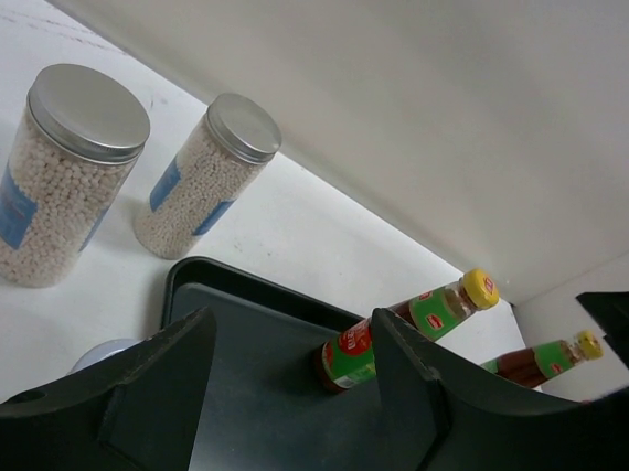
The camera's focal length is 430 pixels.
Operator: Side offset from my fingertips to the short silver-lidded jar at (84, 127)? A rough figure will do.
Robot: 11 centimeters to the left
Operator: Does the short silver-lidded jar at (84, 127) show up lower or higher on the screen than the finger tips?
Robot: higher
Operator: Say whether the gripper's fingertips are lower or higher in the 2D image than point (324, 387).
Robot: higher
